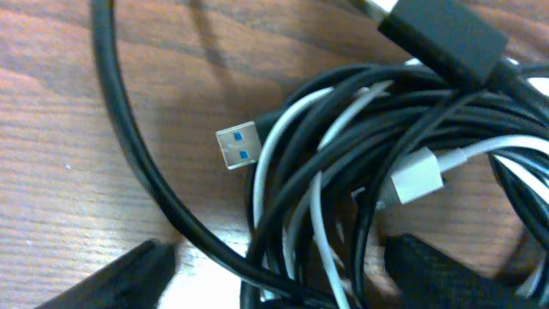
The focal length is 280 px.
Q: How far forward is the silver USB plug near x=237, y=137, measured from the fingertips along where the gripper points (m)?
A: Around 0.008 metres forward.
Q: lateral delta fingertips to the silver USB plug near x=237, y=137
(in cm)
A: Just about 1.1 centimetres left.
